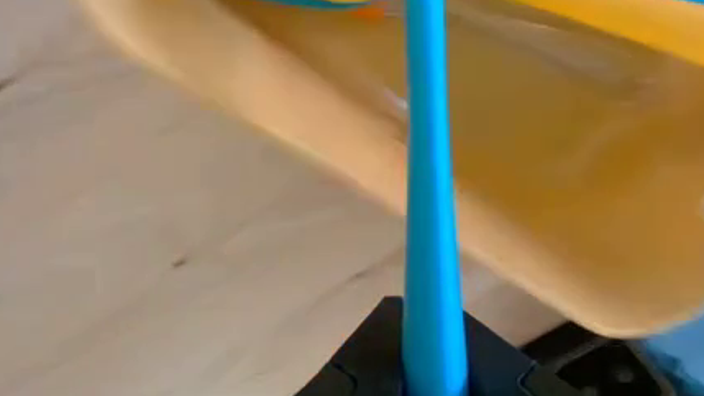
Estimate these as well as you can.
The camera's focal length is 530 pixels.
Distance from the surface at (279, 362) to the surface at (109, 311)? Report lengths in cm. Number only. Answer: 8.1
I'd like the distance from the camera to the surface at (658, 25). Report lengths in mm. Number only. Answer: 134
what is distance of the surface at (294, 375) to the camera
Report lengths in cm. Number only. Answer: 26.2
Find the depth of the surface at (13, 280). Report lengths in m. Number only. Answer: 0.213
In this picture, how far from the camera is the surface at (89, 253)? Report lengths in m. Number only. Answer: 0.214
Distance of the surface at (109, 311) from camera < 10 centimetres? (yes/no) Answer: no
